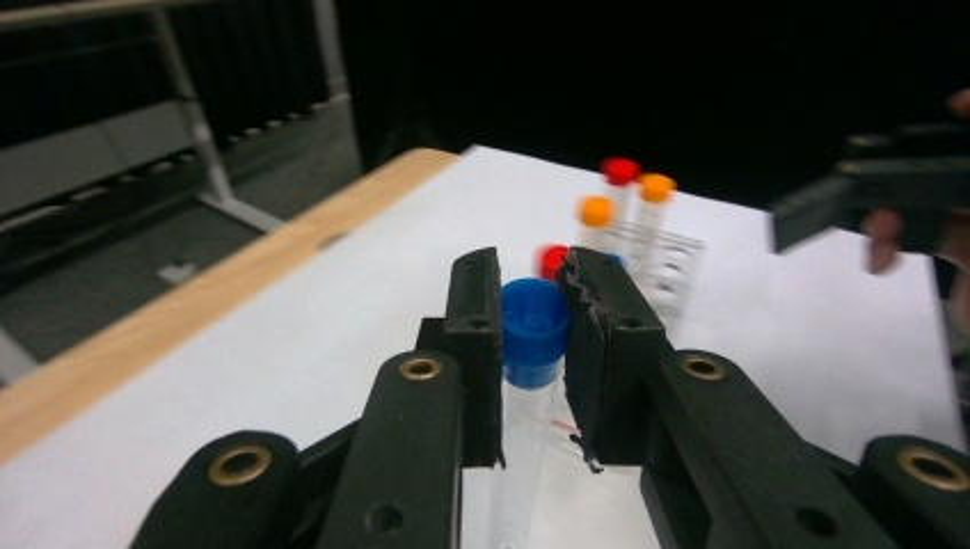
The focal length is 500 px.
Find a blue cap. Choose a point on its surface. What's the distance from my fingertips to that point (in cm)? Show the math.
Where the fingertips would meet: at (527, 308), depth ≈ 11.4 cm
Blue cap: at (534, 303), depth ≈ 9.9 cm
Ahead = object depth - fingertip depth = 9.9 - 11.4 = -1.5 cm
Right of the fingertips ≈ 0.0 cm
Down from the fingertips ≈ -0.2 cm
Distance = √(ahead² + right² + down²) = √((-1.5)² + 0.0² + (-0.2)²) = 1.5 cm
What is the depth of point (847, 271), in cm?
44.3
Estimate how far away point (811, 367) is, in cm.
35.5
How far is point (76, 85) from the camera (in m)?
1.582
